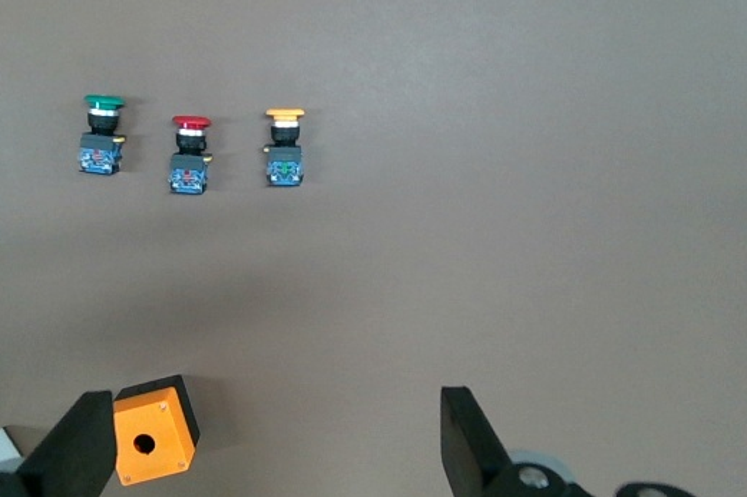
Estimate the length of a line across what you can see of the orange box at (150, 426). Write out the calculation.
True size ≈ 9.7 cm
Edges: (140, 384), (164, 476)
Size in pixels = √((164 − 140)² + (476 − 384)²) = 95 px
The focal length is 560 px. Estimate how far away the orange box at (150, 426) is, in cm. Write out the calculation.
Depth = focal length × true size ÷ size in pixels = 560 × 9.7 ÷ 95 = 57.2 cm
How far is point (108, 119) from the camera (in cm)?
55.0
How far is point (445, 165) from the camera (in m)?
0.582
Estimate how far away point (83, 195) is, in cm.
58.5
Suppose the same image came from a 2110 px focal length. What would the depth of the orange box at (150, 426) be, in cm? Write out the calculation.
Depth = focal length × true size ÷ size in pixels = 2110 × 9.7 ÷ 95 = 215.4 cm
